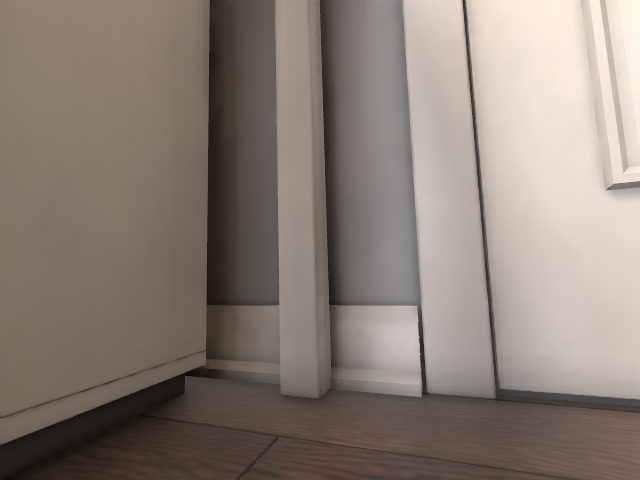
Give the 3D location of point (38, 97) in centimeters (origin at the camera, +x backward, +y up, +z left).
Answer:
(-22.7, 9.9, 19.5)

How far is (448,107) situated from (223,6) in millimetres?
389

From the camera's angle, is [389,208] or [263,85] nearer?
[389,208]

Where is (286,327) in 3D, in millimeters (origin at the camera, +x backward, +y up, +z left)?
(-351, -94, 36)

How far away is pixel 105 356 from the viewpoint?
0.261 m

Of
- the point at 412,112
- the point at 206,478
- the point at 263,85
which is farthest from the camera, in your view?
the point at 263,85

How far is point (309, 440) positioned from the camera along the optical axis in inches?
9.95

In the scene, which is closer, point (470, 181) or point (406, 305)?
point (470, 181)

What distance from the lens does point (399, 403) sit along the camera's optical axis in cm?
31.9

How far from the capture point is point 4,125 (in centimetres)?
20.8

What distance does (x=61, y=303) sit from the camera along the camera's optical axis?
0.763ft

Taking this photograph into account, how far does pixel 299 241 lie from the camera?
35.6cm

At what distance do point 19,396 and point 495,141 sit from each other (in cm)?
45.2

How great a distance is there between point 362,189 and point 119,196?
0.257 meters

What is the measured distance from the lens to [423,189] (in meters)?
0.361

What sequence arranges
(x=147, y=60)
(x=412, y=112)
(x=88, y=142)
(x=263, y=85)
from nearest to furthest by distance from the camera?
(x=88, y=142)
(x=147, y=60)
(x=412, y=112)
(x=263, y=85)

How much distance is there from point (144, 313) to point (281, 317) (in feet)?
0.433

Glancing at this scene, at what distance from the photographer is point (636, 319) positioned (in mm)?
297

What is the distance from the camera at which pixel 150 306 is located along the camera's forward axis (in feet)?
0.998

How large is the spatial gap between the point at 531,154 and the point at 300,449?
0.349 meters

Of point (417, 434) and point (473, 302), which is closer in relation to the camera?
point (417, 434)

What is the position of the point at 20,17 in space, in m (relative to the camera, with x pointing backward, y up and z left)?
(-0.220, 0.150, 0.201)

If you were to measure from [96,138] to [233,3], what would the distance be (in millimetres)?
367
